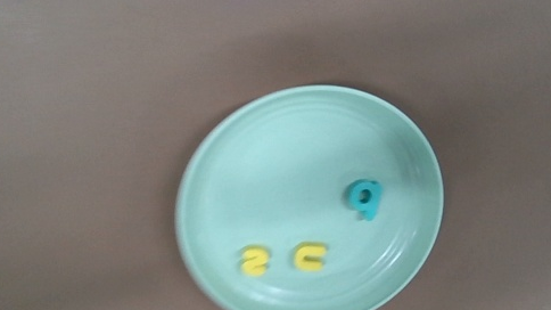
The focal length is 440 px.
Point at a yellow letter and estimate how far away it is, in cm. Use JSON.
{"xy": [255, 255], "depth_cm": 35.4}
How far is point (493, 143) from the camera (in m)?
0.352
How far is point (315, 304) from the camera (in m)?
0.376
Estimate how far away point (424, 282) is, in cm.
39.8
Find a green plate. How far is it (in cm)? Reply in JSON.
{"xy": [293, 244], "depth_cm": 35.8}
